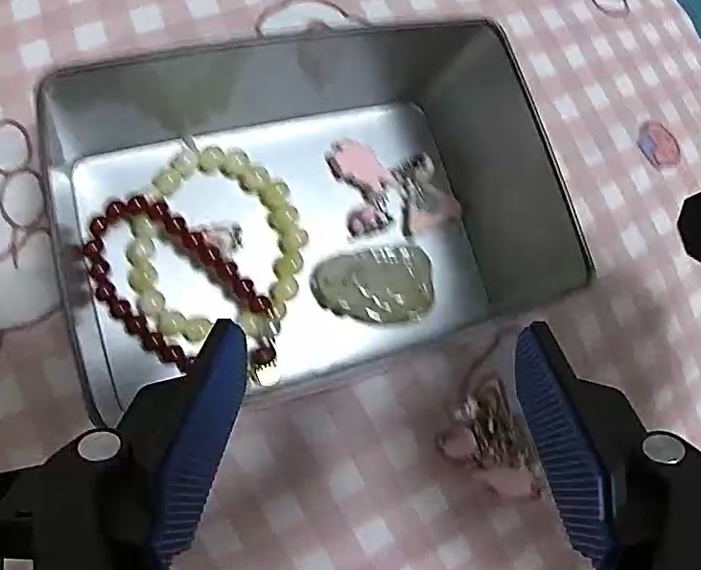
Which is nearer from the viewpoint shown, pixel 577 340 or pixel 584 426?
pixel 584 426

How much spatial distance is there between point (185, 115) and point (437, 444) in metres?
0.146

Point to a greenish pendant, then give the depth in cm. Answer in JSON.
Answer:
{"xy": [375, 290], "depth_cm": 21.2}

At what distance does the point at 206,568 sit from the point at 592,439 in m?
0.151

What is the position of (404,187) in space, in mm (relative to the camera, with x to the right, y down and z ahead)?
(21, -37, 224)

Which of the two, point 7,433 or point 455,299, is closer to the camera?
point 7,433

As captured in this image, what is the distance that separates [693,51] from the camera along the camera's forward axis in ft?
0.977

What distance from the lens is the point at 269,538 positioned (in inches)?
7.48

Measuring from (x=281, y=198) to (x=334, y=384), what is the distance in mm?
68

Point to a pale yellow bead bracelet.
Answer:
(274, 205)

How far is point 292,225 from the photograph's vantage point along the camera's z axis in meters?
0.205

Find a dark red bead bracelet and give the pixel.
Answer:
(112, 275)

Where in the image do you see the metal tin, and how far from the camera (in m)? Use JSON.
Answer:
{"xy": [481, 179], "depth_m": 0.208}

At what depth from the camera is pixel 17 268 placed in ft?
0.593

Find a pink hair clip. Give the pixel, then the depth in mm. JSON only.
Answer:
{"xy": [366, 179], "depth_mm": 217}

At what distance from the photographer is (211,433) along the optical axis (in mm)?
100

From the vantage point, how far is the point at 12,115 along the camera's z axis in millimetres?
187

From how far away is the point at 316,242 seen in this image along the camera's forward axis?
0.694ft

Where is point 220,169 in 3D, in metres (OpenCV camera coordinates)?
(-0.047, -0.040, 0.204)

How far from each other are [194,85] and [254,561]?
0.157 m

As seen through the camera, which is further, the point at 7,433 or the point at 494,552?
the point at 494,552

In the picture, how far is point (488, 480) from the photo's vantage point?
214mm
